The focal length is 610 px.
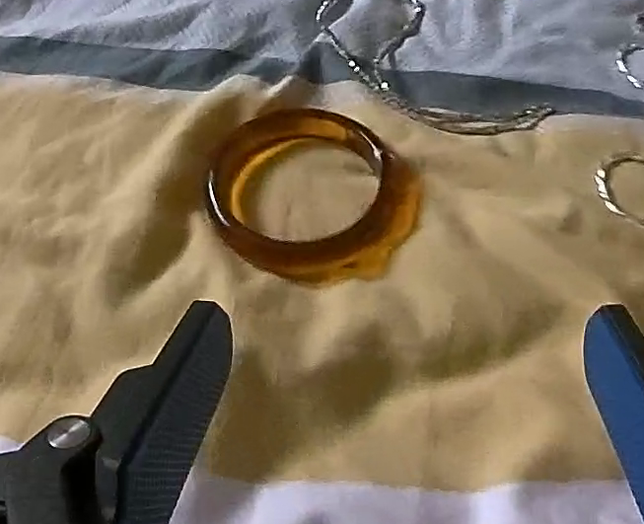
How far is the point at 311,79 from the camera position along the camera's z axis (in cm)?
27.0

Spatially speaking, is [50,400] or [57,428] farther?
[50,400]

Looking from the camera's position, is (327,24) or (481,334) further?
(327,24)

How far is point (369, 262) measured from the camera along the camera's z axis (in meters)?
0.219

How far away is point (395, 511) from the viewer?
0.167m

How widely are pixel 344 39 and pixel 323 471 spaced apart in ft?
0.667

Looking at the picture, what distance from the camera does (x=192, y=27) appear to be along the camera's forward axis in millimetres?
295

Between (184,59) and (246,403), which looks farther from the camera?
(184,59)

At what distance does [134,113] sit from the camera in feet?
0.867

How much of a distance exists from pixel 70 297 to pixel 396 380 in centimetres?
12.2

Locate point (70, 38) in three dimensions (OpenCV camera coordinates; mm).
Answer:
(-140, -113, 294)

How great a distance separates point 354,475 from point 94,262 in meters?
0.122

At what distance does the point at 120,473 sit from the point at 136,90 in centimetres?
23.3

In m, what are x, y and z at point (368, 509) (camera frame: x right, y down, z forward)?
(0.011, 0.073, 0.167)

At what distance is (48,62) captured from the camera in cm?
28.6

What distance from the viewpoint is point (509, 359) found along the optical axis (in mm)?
193

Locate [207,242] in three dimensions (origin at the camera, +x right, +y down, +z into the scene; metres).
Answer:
(-0.043, -0.007, 0.226)

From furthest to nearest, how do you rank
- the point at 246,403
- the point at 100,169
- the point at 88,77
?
the point at 88,77
the point at 100,169
the point at 246,403

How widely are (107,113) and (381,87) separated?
0.128m

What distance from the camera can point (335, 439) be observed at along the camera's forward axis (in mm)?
185

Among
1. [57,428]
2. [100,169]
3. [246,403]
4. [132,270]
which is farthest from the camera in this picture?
[100,169]

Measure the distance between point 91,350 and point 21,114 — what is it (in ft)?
0.440

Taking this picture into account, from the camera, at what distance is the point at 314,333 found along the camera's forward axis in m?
0.202
